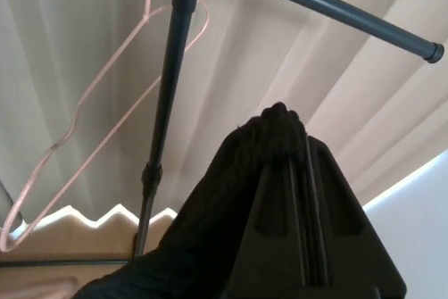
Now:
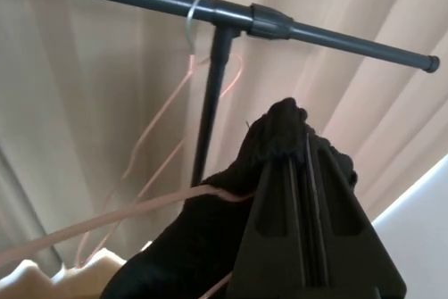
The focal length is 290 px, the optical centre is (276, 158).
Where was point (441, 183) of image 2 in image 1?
[423, 186]
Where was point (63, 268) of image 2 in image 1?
[20, 222]
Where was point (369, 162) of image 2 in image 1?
[354, 155]
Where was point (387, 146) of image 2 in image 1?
[375, 141]
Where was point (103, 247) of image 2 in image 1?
[66, 206]
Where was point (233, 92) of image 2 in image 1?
[216, 57]
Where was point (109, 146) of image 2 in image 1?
[72, 98]
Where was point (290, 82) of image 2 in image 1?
[280, 56]
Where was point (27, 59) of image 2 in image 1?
out of view
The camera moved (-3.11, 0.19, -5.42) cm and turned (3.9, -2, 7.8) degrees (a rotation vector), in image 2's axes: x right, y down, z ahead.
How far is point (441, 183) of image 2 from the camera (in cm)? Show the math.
Match in image 1: (423, 186)
Lens distortion: small
Corrected for the turn = (423, 186) rotated by (-3.9, 2, -7.8) degrees = (441, 185)
Shift in y = 185 − 183 = 2 px, too small to triangulate
Depth ≈ 118.8 cm
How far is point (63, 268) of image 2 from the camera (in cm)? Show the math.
Match in image 1: (20, 222)
Lens distortion: too large to triangulate
Depth ≈ 111.5 cm
